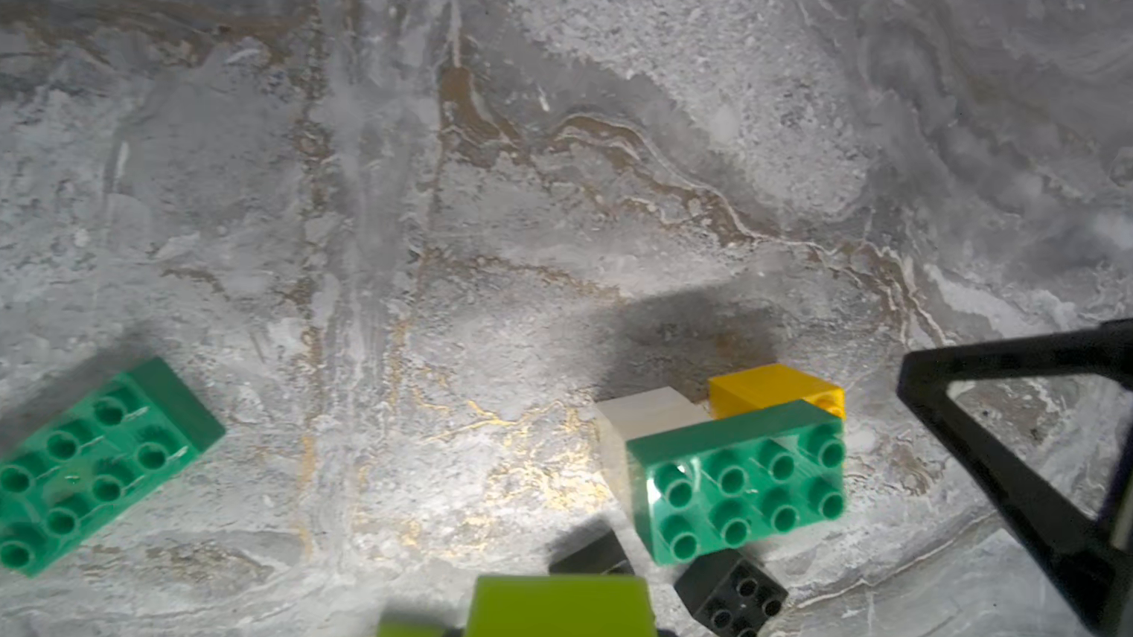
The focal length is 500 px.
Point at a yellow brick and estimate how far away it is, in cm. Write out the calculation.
Location: (759, 388)
Edge pixels: (709, 391), (843, 390)
Apparent size = √((843 − 709)² + (391 − 390)²) = 134 px
Real size ≈ 4.6 cm
Distance from the camera = focal length × real size ÷ apparent size = 500 × 4.6 ÷ 134 = 17.2 cm
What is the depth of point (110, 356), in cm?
16.1
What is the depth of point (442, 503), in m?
0.195
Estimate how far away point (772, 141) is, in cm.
18.5
